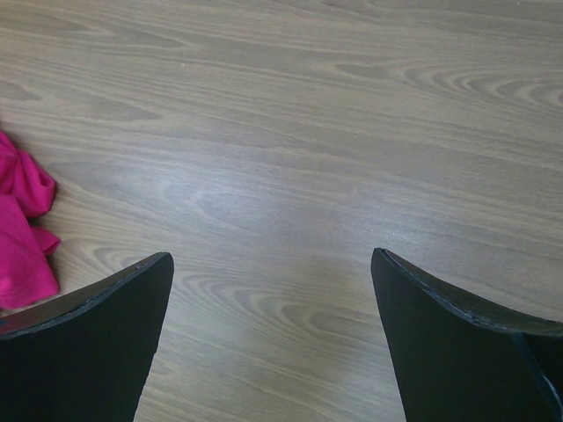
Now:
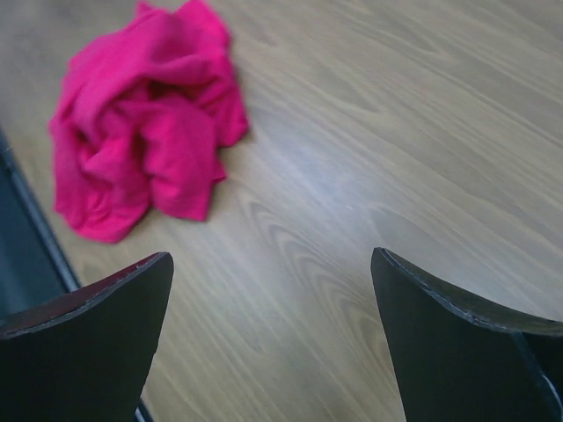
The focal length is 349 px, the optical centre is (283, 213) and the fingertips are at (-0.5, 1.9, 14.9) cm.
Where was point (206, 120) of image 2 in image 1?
[5, 200]
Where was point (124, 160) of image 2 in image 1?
out of view
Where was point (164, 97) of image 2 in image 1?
out of view
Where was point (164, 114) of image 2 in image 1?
out of view
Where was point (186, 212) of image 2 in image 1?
[33, 294]
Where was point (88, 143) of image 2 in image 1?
out of view
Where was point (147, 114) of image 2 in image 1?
out of view
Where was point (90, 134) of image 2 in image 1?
out of view
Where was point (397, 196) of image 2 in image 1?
[210, 179]
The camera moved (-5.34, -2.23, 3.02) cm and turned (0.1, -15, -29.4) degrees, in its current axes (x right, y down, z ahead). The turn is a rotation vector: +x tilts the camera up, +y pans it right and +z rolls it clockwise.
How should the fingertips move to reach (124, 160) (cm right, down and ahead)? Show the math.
Same point in image 1: out of view, so can't triangulate
Depth by eye ≈ 29.5 cm
Right of the camera = (x - centre x) × depth / focal length = (124 - 283) × 29.5 / 349 = -13.4 cm
Down from the camera = (y - centre y) × depth / focal length = (160 - 213) × 29.5 / 349 = -4.5 cm
Offset = (right, down, depth) - fingertips = (-13.4, -4.5, 29.5) - (-0.5, 1.9, 14.9) = (-12.9, -6.4, 14.6) cm
Is that point where the fingertips would close? no
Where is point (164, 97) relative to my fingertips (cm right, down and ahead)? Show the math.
Same point in image 1: out of view, so can't triangulate
Depth by eye ≈ 29.4 cm
Right of the camera = (x - centre x) × depth / focal length = (164 - 283) × 29.4 / 349 = -10.0 cm
Down from the camera = (y - centre y) × depth / focal length = (97 - 213) × 29.4 / 349 = -9.8 cm
Offset = (right, down, depth) - fingertips = (-10.0, -9.8, 29.4) - (-0.5, 1.9, 14.9) = (-9.5, -11.7, 14.5) cm
Is that point where the fingertips would close? no
